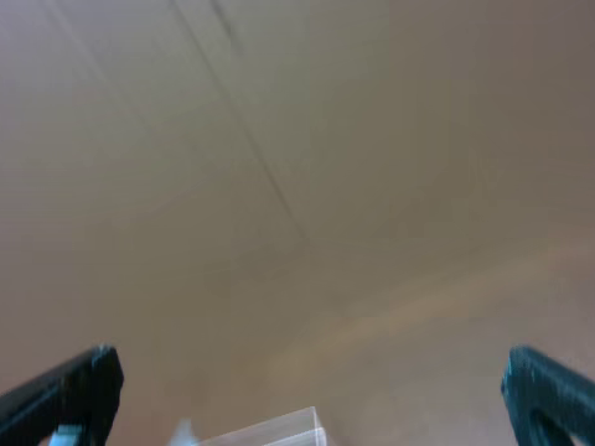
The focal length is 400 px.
Q: Let me know the depth of pixel <352, 201>. In centimetres, please.
A: 65.4 centimeters
Q: Depth estimate for pixel <464, 193>, please. In centimetres, please.
A: 64.6 centimeters
Q: How far does the camera sit from pixel <197, 42> (centimetres)?
A: 55.1 centimeters
Q: Quick one: pixel <16, 297> or pixel <564, 296>, which is farther out from the camera?
A: pixel <16, 297>
